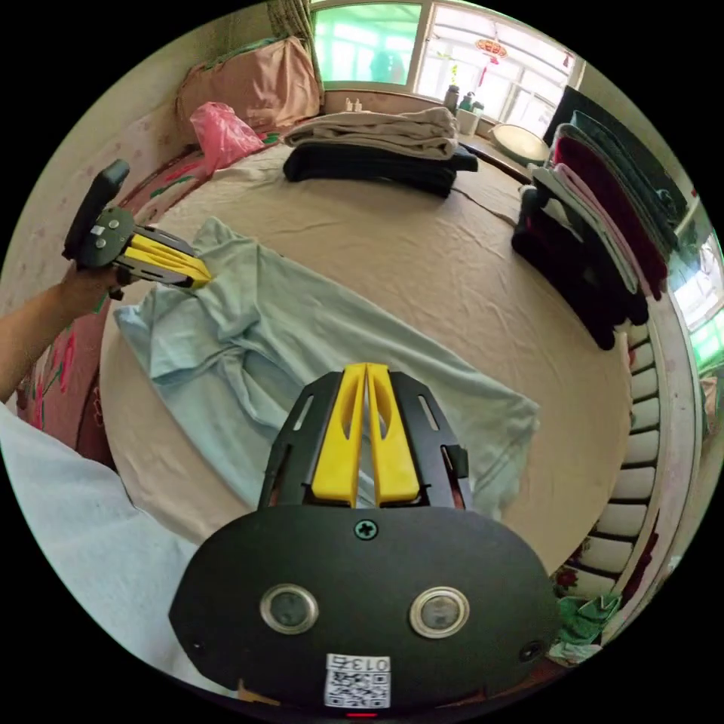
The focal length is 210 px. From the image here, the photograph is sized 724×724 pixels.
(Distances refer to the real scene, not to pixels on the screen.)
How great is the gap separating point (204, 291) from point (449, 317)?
34.4 cm

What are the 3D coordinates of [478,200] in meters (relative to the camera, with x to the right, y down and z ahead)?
(0.296, -0.412, 0.381)

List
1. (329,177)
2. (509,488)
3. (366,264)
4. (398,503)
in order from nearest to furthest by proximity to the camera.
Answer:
1. (398,503)
2. (509,488)
3. (366,264)
4. (329,177)

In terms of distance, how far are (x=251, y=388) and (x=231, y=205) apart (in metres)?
0.413

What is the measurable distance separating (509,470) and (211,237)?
584mm

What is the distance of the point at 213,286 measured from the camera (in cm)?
25.2

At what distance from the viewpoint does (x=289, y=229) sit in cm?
29.7

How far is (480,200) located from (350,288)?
463 mm

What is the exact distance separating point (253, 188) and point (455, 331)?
0.522 metres

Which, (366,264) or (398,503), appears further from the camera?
(366,264)

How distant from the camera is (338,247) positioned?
0.287 metres

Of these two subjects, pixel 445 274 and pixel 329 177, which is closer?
pixel 445 274

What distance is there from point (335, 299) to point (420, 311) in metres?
0.110

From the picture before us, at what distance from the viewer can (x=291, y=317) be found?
24.6cm

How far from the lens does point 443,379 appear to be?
0.234 meters

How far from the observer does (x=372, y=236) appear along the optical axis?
30.0cm

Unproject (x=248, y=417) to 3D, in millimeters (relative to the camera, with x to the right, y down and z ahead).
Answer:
(-118, 53, 203)

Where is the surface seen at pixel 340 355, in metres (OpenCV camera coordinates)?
(-0.021, -0.013, 0.235)

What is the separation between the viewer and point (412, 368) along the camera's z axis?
237 millimetres

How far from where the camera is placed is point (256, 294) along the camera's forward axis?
0.255 meters

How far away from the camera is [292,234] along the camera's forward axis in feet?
0.959

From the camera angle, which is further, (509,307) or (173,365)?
(509,307)

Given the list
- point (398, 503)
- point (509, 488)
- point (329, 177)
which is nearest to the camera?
point (398, 503)
